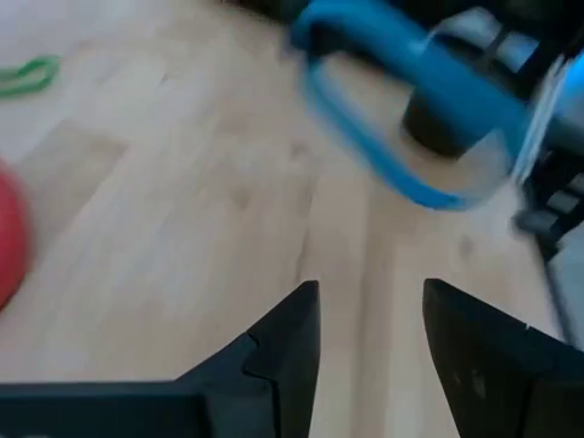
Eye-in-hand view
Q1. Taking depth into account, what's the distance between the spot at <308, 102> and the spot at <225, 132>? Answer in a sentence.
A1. A straight line from the spot at <308, 102> to the spot at <225, 132> would be 10.9 cm long.

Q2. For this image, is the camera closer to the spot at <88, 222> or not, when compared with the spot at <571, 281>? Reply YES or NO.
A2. YES

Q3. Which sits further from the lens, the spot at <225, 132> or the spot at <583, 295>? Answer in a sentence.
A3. Between the spot at <583, 295> and the spot at <225, 132>, the greater distance from the camera belongs to the spot at <583, 295>.

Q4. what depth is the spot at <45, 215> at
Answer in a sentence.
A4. The depth at the spot at <45, 215> is 24.3 cm.

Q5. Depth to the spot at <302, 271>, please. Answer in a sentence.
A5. From the lens, the spot at <302, 271> is about 27.0 cm away.

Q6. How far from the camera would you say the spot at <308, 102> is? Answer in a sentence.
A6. Looking through the camera, the spot at <308, 102> is about 40.5 cm away.

